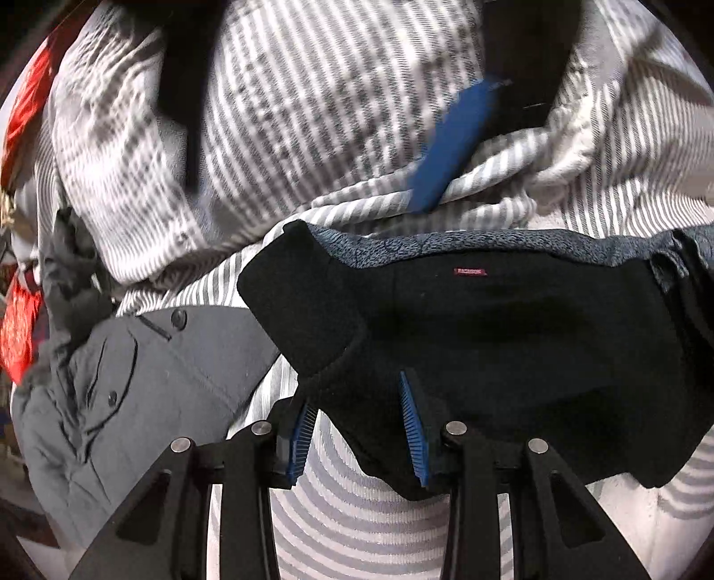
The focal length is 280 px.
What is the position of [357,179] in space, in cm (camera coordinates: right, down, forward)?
(0.4, -13.8, 28.1)

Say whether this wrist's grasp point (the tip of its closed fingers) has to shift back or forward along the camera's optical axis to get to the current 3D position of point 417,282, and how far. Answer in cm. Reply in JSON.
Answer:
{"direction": "forward", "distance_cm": 7.7}

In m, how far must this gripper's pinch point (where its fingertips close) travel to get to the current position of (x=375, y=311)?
0.074

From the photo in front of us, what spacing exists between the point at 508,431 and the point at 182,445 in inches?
6.74

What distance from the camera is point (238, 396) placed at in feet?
0.682

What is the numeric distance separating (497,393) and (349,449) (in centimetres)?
10.2

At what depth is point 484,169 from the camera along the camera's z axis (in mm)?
218

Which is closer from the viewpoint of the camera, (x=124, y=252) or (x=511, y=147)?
(x=511, y=147)

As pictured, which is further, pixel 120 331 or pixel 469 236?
pixel 120 331

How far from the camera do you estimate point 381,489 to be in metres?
0.141

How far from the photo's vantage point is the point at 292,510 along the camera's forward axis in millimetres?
146

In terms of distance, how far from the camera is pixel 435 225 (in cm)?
25.4

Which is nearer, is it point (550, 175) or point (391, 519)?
point (391, 519)

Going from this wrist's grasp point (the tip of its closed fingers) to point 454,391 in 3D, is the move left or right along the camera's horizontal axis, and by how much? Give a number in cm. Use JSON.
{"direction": "right", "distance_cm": 6.4}

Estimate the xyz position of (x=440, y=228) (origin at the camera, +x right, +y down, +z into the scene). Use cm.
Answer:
(8.4, -7.4, 25.2)

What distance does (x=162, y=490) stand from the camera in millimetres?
50

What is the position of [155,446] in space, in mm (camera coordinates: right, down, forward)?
(-221, 159, 217)

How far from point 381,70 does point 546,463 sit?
0.307 m

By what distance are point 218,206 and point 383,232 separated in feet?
0.707

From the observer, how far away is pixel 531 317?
16.9 centimetres

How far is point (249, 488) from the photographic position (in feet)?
0.181

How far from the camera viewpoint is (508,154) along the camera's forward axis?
0.661 feet

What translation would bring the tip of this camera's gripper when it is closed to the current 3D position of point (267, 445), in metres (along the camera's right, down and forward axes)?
(-0.026, 0.009, -0.057)

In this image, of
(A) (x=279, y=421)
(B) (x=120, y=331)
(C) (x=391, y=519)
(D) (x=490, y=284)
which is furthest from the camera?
(B) (x=120, y=331)

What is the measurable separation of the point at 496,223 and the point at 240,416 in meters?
0.294

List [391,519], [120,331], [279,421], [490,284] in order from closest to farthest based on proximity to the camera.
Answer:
[279,421] → [391,519] → [490,284] → [120,331]

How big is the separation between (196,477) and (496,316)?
19.4 centimetres
